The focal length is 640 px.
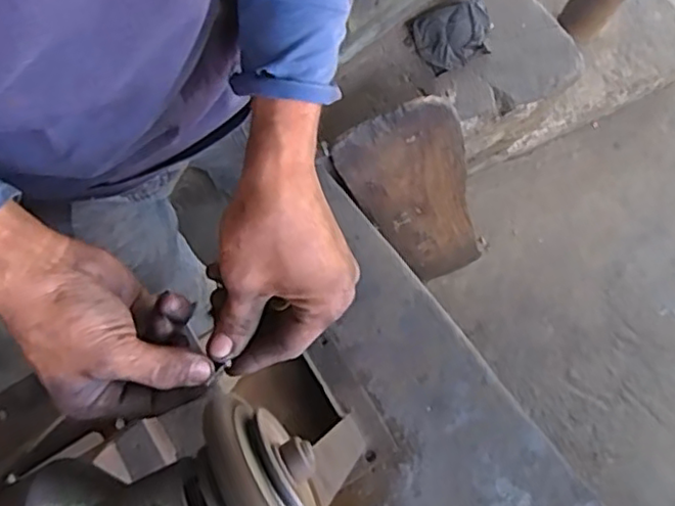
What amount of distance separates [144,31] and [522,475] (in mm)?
1209

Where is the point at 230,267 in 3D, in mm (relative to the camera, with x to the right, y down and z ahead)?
(-61, 5, 375)

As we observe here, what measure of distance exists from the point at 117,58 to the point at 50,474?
0.236 meters

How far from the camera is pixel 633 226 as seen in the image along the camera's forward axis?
7.216ft

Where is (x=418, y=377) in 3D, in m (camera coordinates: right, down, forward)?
(0.166, 0.238, 1.329)

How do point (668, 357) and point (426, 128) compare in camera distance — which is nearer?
point (426, 128)

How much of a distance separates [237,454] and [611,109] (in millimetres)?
2165

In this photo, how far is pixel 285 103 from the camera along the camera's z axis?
35.9cm

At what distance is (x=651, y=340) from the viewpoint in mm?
2148

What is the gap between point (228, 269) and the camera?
1.230ft

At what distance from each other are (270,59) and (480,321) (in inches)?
77.11

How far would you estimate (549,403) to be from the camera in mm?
2160

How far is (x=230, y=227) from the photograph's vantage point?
373 millimetres

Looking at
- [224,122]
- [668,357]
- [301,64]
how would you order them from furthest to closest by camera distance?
[668,357], [224,122], [301,64]

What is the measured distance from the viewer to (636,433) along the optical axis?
6.940 feet

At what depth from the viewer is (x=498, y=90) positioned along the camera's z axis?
1.383 metres

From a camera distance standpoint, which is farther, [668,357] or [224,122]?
[668,357]

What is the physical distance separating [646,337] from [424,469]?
46.89 inches

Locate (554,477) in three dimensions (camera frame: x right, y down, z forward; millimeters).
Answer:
(421, 419, 1298)

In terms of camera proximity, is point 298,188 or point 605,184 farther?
point 605,184

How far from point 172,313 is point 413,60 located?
3.632ft

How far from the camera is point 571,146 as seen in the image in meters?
2.264

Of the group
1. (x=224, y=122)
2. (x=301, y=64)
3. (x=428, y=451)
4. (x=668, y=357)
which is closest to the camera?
(x=301, y=64)
